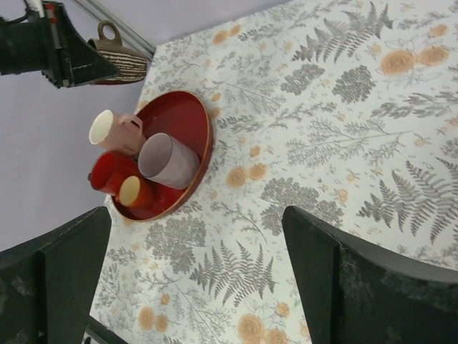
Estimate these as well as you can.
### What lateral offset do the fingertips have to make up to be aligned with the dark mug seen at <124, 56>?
Looks like 110 mm to the left.

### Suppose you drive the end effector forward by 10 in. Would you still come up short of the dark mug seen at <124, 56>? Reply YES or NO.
YES

